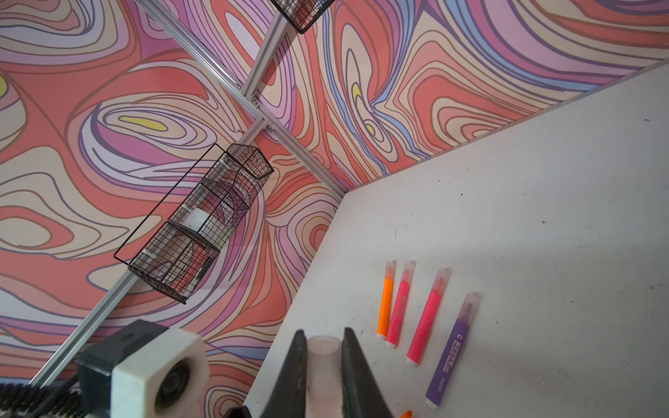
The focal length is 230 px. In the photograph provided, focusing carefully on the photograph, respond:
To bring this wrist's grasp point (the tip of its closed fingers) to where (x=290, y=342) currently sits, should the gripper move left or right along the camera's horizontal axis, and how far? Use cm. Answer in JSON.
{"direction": "left", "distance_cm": 8.1}

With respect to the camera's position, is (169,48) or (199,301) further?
(169,48)

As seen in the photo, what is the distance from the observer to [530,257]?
296 millimetres

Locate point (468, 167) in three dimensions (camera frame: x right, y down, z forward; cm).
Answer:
(29.2, -7.8, 47.0)

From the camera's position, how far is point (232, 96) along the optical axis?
2.460 ft

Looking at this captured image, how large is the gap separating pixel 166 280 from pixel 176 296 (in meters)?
0.119

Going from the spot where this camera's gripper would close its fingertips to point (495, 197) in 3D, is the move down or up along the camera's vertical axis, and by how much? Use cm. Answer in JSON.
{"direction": "up", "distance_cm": 6.8}

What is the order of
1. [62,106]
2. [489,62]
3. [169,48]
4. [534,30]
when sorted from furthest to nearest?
[169,48] > [62,106] > [489,62] > [534,30]

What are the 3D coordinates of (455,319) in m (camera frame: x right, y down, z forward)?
(0.181, 0.140, 0.317)

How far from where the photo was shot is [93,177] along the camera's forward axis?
1.767ft

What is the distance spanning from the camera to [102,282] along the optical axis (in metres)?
0.516

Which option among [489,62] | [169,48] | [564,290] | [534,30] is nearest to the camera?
[564,290]

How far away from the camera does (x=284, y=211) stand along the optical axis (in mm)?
787

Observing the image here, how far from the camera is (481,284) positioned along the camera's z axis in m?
0.321

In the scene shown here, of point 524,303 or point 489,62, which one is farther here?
point 489,62

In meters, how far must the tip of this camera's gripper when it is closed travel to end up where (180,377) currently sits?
0.078

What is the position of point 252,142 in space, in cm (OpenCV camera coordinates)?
(-22.9, -20.1, 76.0)

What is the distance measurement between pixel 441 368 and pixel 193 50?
90.8 centimetres

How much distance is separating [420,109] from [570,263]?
401 millimetres

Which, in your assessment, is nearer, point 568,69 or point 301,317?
point 568,69

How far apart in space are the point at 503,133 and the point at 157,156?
800mm

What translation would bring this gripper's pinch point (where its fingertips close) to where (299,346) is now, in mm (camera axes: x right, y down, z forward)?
(-9, -5, -12)

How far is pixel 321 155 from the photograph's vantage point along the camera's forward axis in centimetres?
83.7

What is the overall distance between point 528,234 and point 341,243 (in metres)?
0.425

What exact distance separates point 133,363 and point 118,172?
2.081ft

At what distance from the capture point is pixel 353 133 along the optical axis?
0.696 metres

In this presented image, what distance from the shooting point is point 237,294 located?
0.666 meters
